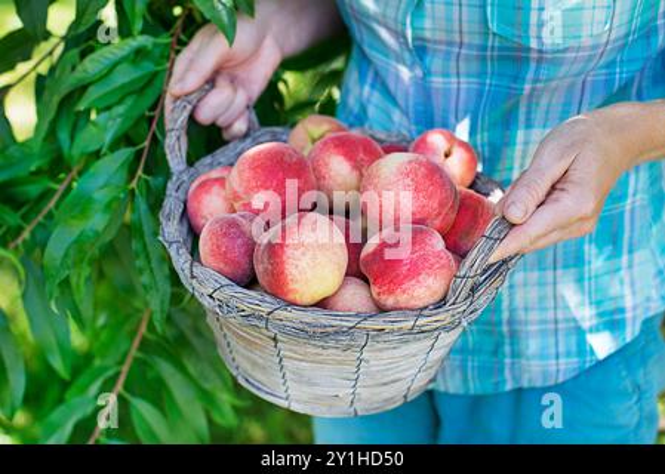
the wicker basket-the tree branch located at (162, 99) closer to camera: The wicker basket
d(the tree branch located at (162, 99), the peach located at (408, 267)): 31 centimetres
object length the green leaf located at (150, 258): 12 centimetres
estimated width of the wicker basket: 23 centimetres
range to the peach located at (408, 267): 103 centimetres
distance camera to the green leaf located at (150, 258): 118 centimetres
